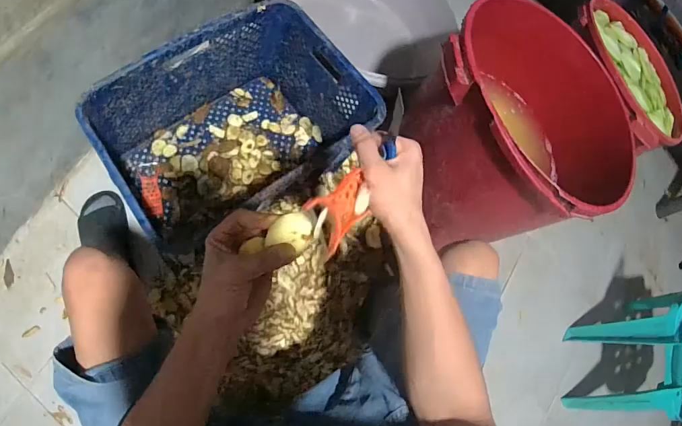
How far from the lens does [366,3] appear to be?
118.4cm

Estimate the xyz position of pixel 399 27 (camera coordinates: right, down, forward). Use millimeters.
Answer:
(199, -582, 1211)

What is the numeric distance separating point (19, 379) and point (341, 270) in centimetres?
80.4

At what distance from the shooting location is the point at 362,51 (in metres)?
1.219

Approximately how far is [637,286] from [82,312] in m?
1.860

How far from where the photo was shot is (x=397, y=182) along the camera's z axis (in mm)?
411

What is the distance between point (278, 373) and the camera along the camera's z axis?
805 mm

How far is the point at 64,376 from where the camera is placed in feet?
1.106

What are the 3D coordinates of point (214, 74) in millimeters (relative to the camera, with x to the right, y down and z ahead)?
(-284, -323, 883)

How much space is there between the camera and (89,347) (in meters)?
0.353

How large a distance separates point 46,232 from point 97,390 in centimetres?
62.0

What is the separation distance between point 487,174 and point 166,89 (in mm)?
657

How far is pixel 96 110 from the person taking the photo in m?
0.658

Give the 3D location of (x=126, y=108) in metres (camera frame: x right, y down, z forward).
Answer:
(-0.431, -0.216, 0.741)

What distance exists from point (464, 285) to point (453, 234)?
0.376 m

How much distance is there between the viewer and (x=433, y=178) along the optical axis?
2.598ft

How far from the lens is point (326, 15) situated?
1.197 meters

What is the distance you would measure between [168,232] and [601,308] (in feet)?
4.730
